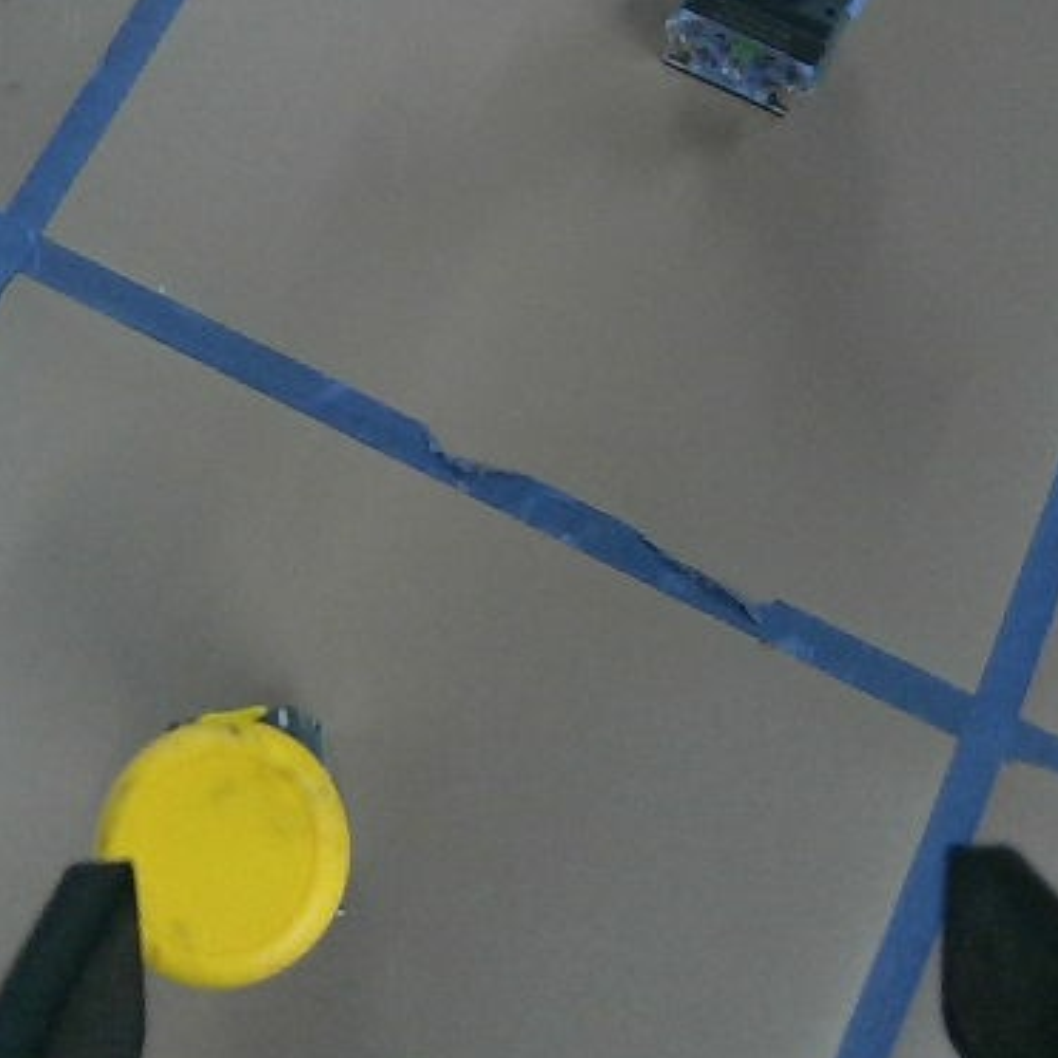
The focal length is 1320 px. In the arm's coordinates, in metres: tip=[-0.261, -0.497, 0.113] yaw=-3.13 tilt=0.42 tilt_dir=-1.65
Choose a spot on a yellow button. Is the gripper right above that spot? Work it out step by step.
Yellow button: pixel (223, 817)
Where the gripper would land: (476, 863)
Error right in the image: about -0.043 m
Error up in the image: about 0.008 m
Image right, in the arm's axes = (cos(yaw), sin(yaw)) = (cos(-3.13), sin(-3.13)) = (-1.000, -0.012)
Image up, in the arm's axes = (-sin(yaw), cos(yaw)) = (0.012, -1.000)
Move = error right * image right + error up * image up = -0.043 * (-1.000, -0.012) + 0.008 * (0.012, -1.000) = (0.043, -0.007) m
New position = tip + move = (-0.261, -0.497) + (0.043, -0.007) = (-0.218, -0.504) m
Distance to move = sqrt(0.043^2 + (-0.007)^2) = 0.044 m
Lined up (within 0.02 m)? 0.044 >= 0.02, so no
